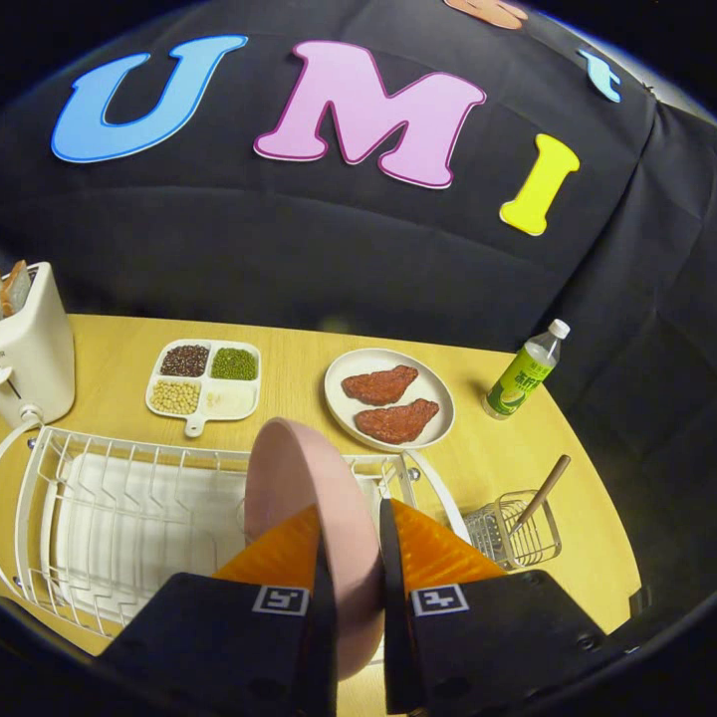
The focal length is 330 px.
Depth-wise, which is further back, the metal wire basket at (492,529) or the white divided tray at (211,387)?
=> Checking the metal wire basket at (492,529) against the white divided tray at (211,387), the farther from the camera turns out to be the white divided tray.
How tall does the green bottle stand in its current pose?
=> The green bottle rises 19.0 cm from the work surface.
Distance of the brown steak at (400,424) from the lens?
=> The camera depth at the brown steak at (400,424) is 42.7 cm.
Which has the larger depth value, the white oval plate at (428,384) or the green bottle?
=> Between the white oval plate at (428,384) and the green bottle, the one lying at greater depth is the white oval plate.
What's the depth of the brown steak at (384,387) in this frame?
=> From the viewpoint of this photo, the brown steak at (384,387) is 47.5 cm away.
